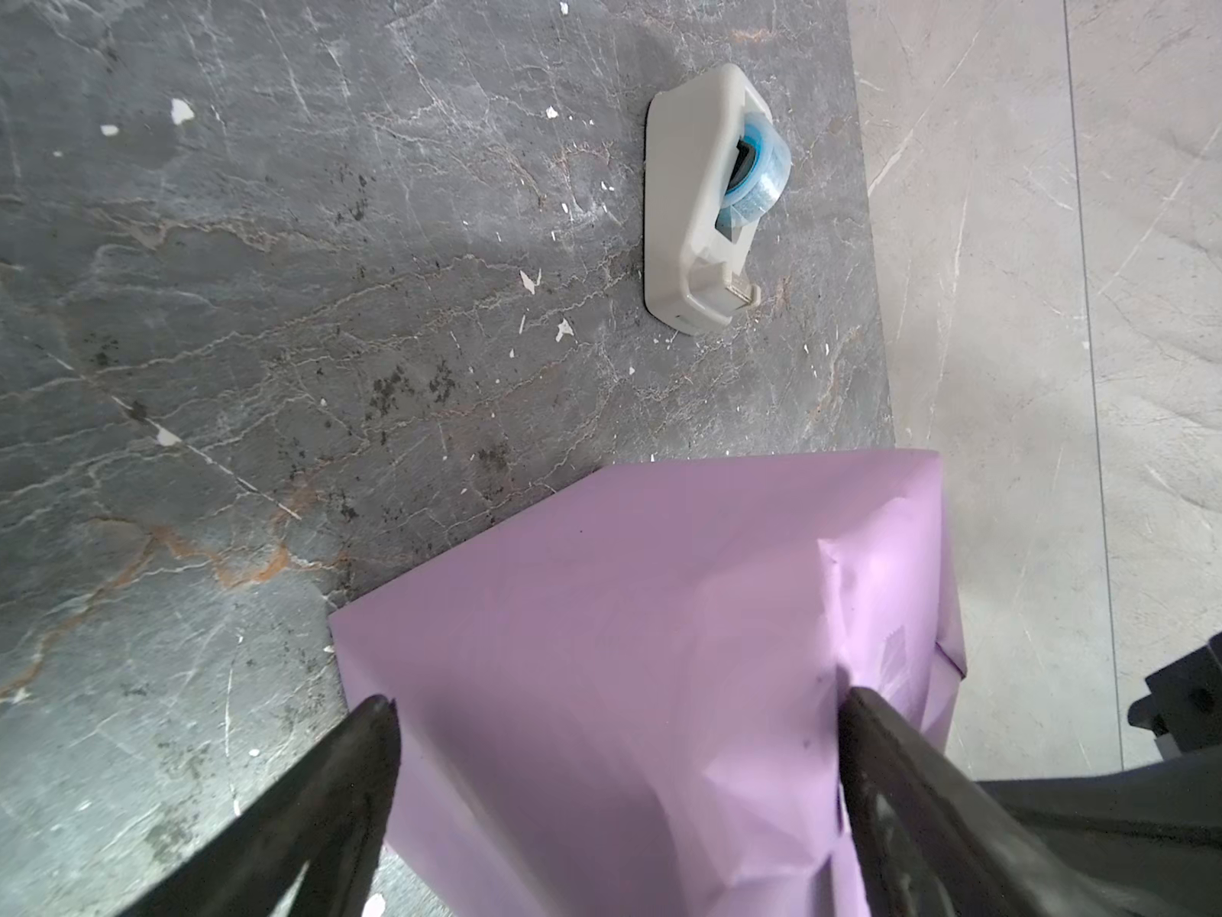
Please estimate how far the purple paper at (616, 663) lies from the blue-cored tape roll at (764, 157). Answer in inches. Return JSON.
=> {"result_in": 9.4}
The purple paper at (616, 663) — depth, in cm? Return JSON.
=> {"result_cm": 8.5}
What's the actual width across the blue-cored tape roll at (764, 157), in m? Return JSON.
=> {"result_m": 0.027}
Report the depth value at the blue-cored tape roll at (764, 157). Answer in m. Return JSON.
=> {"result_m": 0.247}
